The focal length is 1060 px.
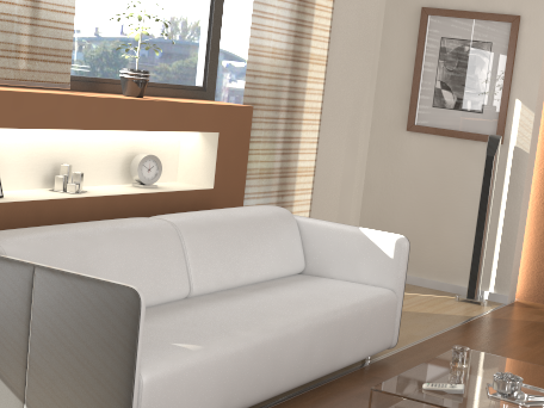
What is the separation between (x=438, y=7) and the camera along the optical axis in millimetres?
7484

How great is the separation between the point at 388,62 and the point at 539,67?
3.75ft

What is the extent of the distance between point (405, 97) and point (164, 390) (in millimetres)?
4379

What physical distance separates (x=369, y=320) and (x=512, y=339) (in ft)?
4.87

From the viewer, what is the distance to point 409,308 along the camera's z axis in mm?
6838

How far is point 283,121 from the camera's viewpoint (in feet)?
21.9

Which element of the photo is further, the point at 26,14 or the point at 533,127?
the point at 533,127

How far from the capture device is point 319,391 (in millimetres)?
4817

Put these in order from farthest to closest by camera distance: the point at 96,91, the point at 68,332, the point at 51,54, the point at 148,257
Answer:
the point at 96,91, the point at 51,54, the point at 148,257, the point at 68,332

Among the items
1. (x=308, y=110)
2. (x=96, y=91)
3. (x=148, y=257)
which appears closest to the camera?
(x=148, y=257)

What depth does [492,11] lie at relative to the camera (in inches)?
287

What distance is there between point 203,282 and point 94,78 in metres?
1.30

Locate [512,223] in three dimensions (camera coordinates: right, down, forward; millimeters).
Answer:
(1678, 135, 7277)

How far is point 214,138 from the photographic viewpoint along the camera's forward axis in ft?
19.5

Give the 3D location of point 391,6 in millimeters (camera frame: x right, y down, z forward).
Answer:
(869, -1427, 7668)

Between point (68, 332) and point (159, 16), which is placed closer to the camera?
point (68, 332)

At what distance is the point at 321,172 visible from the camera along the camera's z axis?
23.8ft

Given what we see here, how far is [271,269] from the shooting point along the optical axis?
5.38m

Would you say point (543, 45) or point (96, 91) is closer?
point (96, 91)

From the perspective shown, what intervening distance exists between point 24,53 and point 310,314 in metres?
1.67

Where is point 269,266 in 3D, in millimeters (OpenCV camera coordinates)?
(-13, 317, 5366)

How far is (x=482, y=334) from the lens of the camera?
6.29 meters

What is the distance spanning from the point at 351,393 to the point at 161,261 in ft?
3.49
